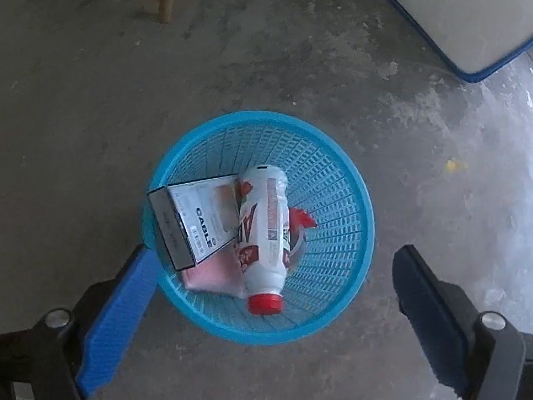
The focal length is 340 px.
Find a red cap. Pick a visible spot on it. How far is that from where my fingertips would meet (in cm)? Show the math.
Where the fingertips would meet: pixel (269, 251), depth ≈ 13.1 cm
Red cap: pixel (265, 303), depth ≈ 35.8 cm
Ahead = object depth − fingertip depth = 35.8 − 13.1 = 22.7 cm
Right of the fingertips ≈ -0.4 cm
Down from the fingertips ≈ 12.3 cm
Total distance = √(ahead² + right² + down²) = √(22.7² + (-0.4)² + 12.3²) = 25.8 cm
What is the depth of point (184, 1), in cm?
66.5
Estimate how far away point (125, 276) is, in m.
0.092
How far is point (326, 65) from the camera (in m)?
0.703
